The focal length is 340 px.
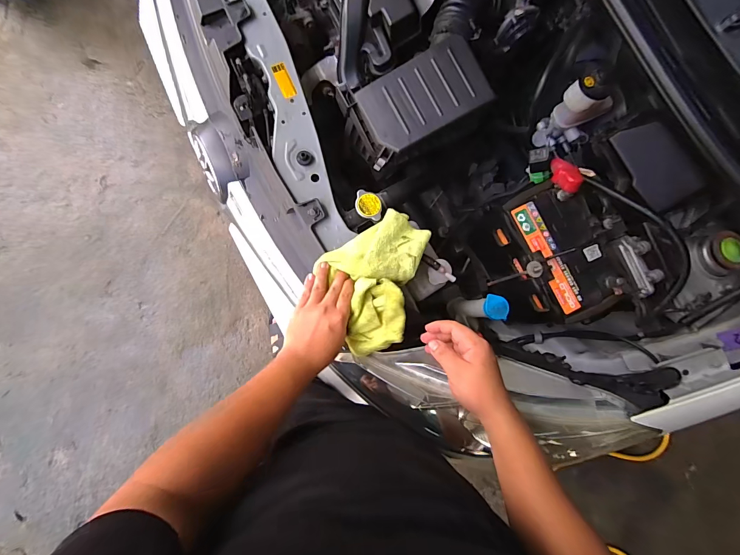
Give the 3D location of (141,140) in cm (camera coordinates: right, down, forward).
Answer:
(-89.1, -53.5, 134.5)

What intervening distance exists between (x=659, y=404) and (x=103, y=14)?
210.8 centimetres

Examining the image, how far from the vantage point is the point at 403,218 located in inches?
22.45

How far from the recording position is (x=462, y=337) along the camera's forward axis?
44.6cm

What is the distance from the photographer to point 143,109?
135.7 cm

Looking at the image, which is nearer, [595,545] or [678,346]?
[595,545]

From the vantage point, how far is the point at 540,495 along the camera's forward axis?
368 millimetres

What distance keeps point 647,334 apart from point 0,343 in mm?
1896

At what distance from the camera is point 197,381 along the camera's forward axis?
4.227ft

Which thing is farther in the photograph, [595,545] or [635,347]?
[635,347]

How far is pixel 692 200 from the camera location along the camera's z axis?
579 millimetres

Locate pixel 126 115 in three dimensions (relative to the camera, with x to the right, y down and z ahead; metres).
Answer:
(-0.957, -0.637, 1.355)

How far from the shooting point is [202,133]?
2.065 ft

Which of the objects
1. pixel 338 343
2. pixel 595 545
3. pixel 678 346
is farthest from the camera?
pixel 678 346

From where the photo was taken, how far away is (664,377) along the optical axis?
1.576 ft

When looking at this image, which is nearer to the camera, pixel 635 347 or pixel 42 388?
pixel 635 347

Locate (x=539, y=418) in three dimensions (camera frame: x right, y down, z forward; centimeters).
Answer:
(23.6, 19.7, 47.9)

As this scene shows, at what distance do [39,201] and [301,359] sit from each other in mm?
1436

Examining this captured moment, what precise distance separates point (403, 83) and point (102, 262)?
128.9cm

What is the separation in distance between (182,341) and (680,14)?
152.7 centimetres

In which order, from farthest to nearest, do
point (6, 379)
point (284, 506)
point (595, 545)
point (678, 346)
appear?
1. point (6, 379)
2. point (678, 346)
3. point (595, 545)
4. point (284, 506)

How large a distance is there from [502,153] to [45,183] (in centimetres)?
160.6

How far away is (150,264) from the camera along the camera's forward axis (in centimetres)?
130.5
